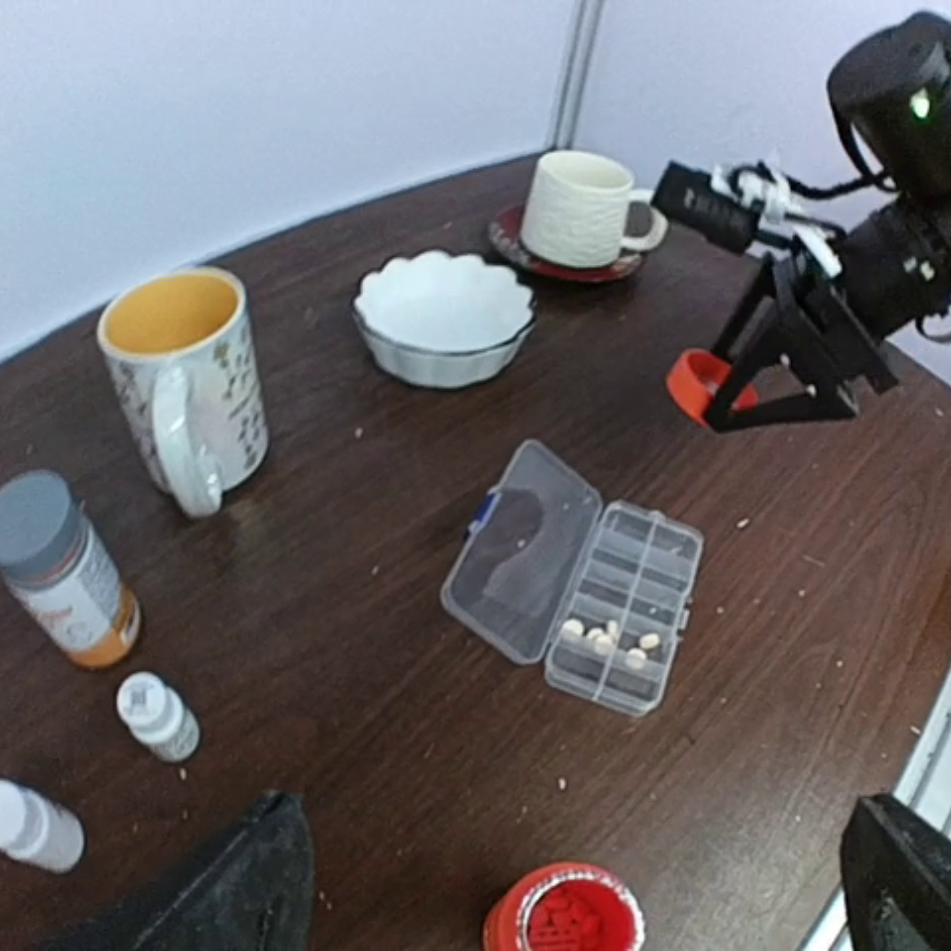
<question>Using top-left origin pixel coordinates, which of the bottle at [36, 535] or the mug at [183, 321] has the minimum vertical coordinate?
1. the bottle
2. the mug</question>
<answer>2</answer>
<question>In the OpenGL convention, where the camera looks down the negative z axis, which object has a z value nearer to zero, the mug or the bottle at [36, 535]?
1. the bottle
2. the mug</question>
<answer>1</answer>
<question>Stretching a string straight from the camera to each, which of the mug or the bottle at [36, 535] needs more string?
1. the mug
2. the bottle</question>
<answer>1</answer>
<question>Which side border of the image, left or right, has more space between it and the bottle at [36, 535]?
1. left
2. right</question>
<answer>2</answer>
